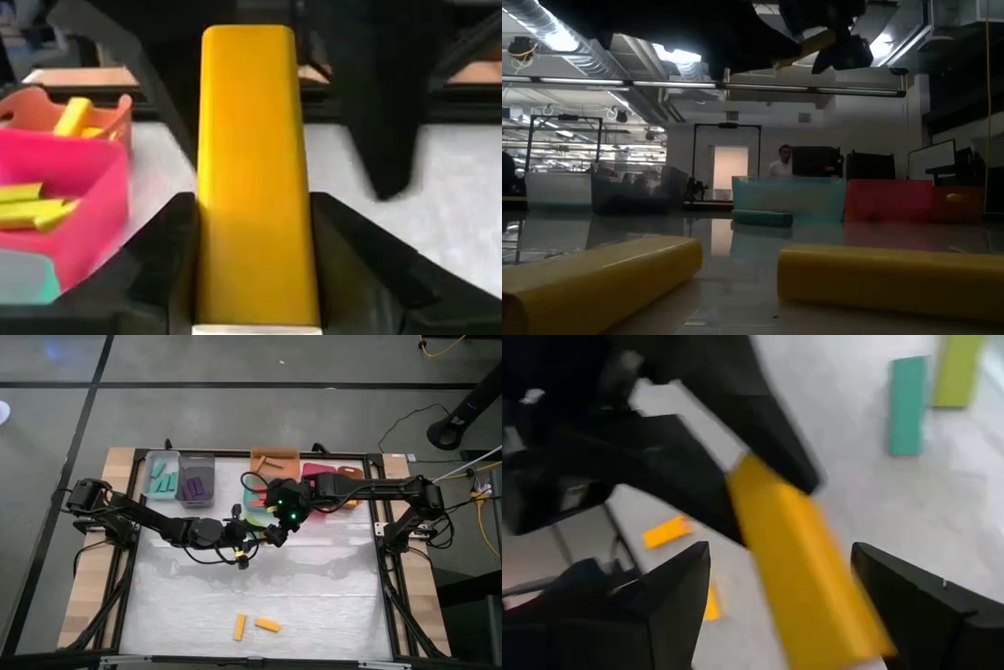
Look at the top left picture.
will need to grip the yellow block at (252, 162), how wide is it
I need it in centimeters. My estimate is 2.4 cm.
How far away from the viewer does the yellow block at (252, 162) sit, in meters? It's about 0.105 m away.
